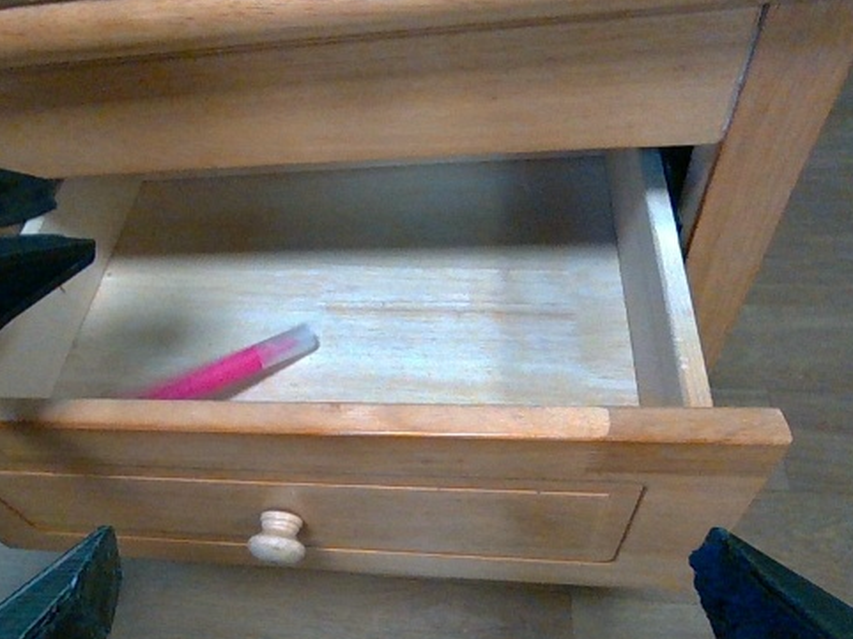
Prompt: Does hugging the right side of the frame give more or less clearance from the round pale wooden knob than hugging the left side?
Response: More

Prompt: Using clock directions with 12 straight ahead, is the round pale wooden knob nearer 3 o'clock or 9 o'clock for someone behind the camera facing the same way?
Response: 9 o'clock

